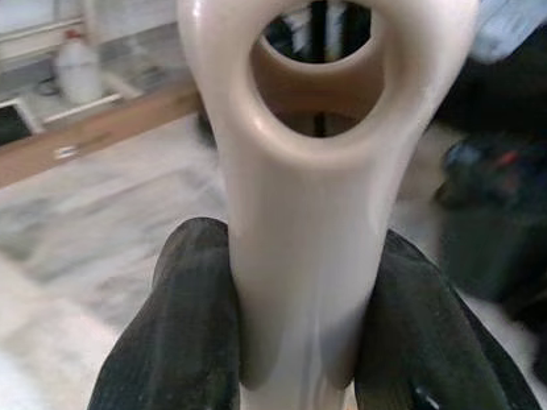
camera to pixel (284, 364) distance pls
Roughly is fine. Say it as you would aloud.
Eighty-three millimetres.

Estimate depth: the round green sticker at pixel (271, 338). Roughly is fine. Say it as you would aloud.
Round green sticker not found.

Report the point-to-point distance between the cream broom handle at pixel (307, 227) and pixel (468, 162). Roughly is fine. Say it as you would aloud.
One thousand forty-seven millimetres.

